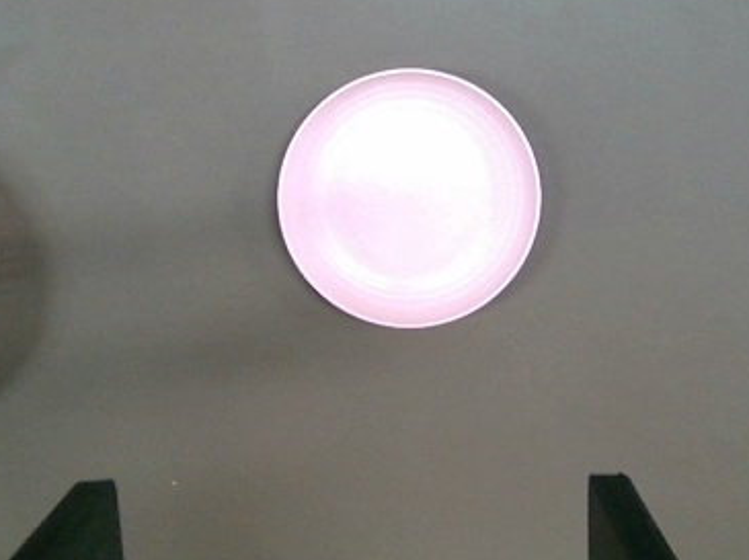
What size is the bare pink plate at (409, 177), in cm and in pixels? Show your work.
Actual size ≈ 19.7 cm
Edges: (317, 290), (501, 106)
Size in pixels = √((501 - 317)² + (290 - 106)²) = 260 px
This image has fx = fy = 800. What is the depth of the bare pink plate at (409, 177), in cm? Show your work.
Distance = focal length × actual size / size in pixels = 800 × 19.7 / 260 = 60.6 cm
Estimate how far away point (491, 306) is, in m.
0.633
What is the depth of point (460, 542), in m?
0.669
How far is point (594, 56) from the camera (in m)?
0.601
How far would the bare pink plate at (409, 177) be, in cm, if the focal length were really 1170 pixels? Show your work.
Distance = focal length × actual size / size in pixels = 1170 × 19.7 / 260 = 88.7 cm
